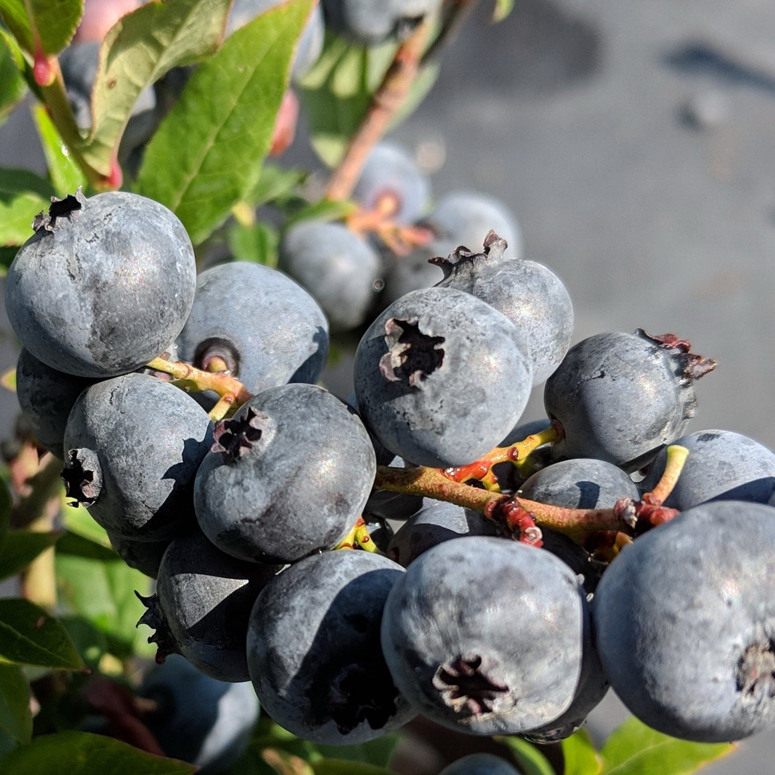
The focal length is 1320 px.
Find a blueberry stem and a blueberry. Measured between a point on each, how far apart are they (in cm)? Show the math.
Blueberry stem: at (504, 503), depth ≈ 11.0 cm
Blueberry: at (486, 635), depth ≈ 10.2 cm
Difference across the image ≈ 1.0 cm
Depth difference = 11.0 - 10.2 = 0.8 cm
Straight-line distance = sqrt(difference across the image^2 + depth difference^2) = sqrt(1.0^2 + 0.8^2) = 1.3 cm
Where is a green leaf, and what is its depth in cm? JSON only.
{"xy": [341, 93], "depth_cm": 20.0}
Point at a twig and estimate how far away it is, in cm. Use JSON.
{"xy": [379, 112], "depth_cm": 18.7}
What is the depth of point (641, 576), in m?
0.102
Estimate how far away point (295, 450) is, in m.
0.109
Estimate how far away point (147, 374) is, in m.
0.120
